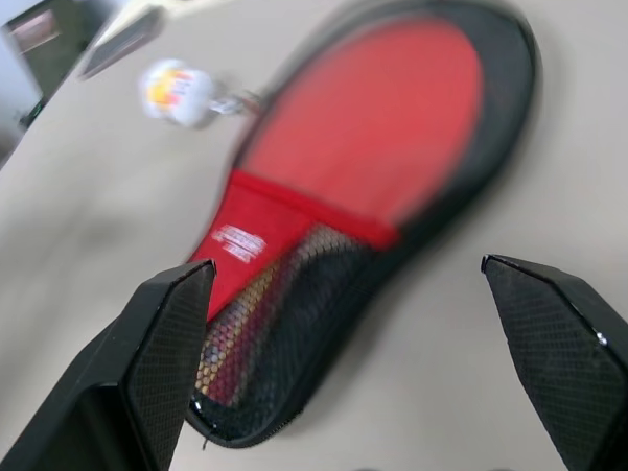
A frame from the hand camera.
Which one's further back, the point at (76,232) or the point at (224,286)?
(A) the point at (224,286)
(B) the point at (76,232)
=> (B) the point at (76,232)
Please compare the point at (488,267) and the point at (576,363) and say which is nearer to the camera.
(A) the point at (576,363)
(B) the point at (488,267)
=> (A) the point at (576,363)
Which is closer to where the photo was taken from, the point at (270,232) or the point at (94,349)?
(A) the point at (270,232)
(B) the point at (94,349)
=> (B) the point at (94,349)
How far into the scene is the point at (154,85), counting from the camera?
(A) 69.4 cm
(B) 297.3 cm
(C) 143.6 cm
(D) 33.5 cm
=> (D) 33.5 cm
